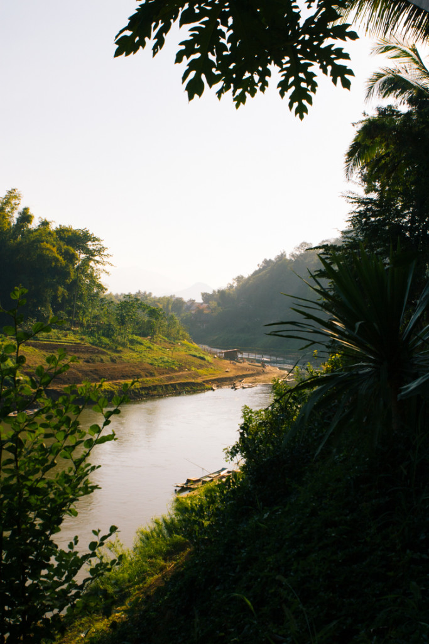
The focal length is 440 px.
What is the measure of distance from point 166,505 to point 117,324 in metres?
18.3

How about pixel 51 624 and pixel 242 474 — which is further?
pixel 242 474

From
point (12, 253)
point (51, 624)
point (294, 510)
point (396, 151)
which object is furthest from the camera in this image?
point (12, 253)

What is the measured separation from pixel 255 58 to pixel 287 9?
0.22 m

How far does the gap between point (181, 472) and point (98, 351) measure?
41.2 ft

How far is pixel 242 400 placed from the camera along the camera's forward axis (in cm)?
1758

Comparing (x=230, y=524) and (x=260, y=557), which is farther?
(x=230, y=524)

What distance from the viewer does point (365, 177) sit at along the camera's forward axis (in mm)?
8102

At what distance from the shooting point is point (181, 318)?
57.6 m

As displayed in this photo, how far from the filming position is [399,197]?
22.6 ft

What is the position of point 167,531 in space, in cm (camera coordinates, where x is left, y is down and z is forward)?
(58, 259, 539)

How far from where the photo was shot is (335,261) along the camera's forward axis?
9.94 ft

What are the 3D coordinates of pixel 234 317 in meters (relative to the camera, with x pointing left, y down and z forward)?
(-2.54, -0.52, 55.16)

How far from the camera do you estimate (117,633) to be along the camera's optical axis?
2830 mm

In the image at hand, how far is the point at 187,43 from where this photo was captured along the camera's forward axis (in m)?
1.77

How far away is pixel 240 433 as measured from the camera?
190 inches

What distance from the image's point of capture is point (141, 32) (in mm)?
1684

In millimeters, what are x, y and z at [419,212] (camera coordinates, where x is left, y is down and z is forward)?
(-2960, -1584, 6305)

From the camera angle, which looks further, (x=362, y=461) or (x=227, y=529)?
(x=227, y=529)

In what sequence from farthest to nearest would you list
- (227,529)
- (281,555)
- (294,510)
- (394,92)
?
(394,92)
(227,529)
(294,510)
(281,555)

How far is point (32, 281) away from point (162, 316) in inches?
360

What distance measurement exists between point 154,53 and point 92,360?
59.9ft

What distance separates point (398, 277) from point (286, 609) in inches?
79.0
